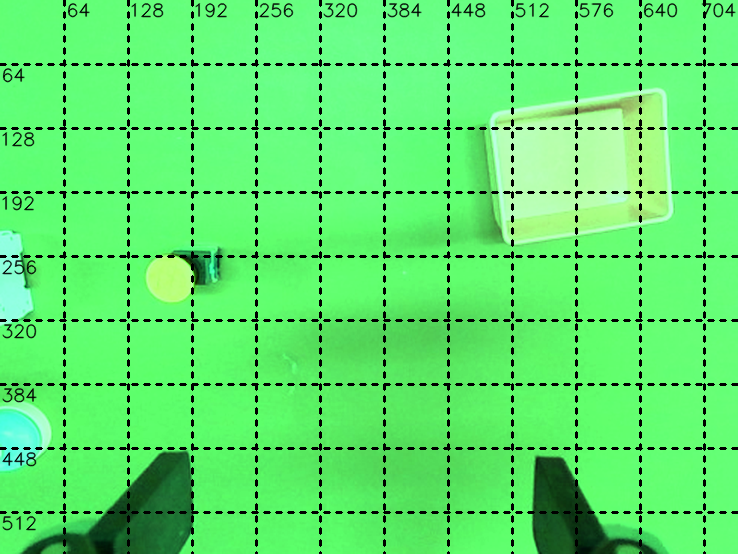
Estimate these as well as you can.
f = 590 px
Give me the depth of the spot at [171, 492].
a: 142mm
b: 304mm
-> a
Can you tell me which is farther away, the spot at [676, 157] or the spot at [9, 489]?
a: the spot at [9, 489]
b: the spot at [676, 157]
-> a
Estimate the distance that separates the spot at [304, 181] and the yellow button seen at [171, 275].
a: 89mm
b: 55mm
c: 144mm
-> c
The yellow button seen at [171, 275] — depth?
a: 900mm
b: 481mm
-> b
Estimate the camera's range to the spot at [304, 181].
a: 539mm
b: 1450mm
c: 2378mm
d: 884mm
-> a
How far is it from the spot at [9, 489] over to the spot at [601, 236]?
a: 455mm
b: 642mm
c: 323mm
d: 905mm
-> b
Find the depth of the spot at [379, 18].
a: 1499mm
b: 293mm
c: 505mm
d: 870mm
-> c
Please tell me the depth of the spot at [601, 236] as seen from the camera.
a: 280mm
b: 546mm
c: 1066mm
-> b
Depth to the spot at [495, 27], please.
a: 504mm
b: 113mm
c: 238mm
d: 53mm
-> a
